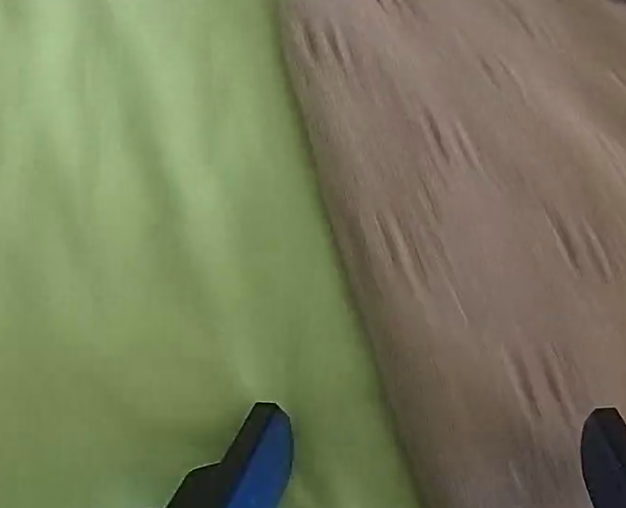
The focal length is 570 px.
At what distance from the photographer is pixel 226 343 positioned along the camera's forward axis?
127 millimetres

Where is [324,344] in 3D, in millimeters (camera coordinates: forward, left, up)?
(130, -2, -21)

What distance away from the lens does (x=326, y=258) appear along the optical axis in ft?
0.465

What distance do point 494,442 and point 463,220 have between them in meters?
0.059

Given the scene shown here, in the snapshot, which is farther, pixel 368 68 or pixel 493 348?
pixel 368 68

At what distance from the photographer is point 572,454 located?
0.393ft

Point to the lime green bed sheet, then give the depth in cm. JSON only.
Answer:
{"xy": [14, 164], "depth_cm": 13.9}

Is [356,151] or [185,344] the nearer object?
[185,344]

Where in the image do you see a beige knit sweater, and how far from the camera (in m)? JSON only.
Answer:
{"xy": [539, 164], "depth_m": 0.164}

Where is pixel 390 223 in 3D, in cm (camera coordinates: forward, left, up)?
(14.4, -2.0, 0.8)

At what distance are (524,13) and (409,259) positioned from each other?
0.463ft

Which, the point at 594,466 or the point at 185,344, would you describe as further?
the point at 185,344

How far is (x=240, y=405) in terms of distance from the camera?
0.395 feet

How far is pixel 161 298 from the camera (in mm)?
130

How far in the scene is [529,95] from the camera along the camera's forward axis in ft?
0.597

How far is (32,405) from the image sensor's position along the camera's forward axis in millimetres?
111

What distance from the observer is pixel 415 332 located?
13.1cm

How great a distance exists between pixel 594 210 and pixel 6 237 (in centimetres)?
16.6

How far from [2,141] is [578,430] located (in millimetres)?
170
